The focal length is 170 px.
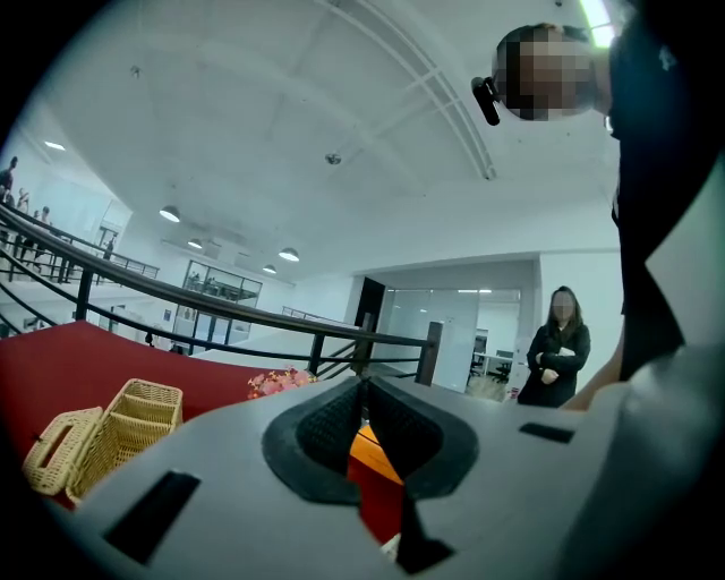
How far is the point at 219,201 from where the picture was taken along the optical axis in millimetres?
3850

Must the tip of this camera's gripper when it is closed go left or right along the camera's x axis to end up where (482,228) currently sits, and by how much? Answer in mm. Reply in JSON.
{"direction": "right", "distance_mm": 1566}

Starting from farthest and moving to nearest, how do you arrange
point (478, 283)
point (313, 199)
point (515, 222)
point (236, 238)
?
point (236, 238) > point (313, 199) > point (478, 283) > point (515, 222)

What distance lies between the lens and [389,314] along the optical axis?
5.295m

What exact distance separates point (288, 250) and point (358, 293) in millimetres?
2110

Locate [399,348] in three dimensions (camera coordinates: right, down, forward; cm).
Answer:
(100.6, 167.5, 476.5)

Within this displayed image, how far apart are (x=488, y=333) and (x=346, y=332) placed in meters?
5.501

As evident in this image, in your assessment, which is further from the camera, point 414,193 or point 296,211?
point 296,211

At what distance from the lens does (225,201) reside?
3.854 m

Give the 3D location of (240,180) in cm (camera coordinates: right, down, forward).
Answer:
(-301.2, -268.6, 318.2)

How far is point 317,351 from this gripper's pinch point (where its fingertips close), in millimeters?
1073

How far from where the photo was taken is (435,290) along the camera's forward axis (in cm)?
442.5

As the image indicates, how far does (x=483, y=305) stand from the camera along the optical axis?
501.3 centimetres

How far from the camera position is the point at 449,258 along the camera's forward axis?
2.235m

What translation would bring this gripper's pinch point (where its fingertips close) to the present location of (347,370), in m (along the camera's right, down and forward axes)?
(-0.344, 1.494, 2.989)

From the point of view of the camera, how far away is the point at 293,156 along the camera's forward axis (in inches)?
102.17

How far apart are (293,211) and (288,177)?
1.194 metres

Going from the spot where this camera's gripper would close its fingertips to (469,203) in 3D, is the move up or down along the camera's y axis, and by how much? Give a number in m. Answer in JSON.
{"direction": "up", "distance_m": 1.364}

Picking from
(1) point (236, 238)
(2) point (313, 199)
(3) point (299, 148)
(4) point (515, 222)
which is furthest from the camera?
(1) point (236, 238)

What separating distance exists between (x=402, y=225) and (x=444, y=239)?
955mm

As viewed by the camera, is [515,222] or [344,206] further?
[344,206]

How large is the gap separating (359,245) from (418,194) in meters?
1.685

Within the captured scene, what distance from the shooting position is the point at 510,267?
2209 millimetres

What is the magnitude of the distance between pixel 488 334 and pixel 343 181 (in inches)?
232.87

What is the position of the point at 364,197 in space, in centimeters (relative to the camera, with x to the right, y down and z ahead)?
(-1.0, -204.6, 346.7)

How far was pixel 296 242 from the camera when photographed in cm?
579.2

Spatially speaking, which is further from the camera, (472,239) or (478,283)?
(478,283)
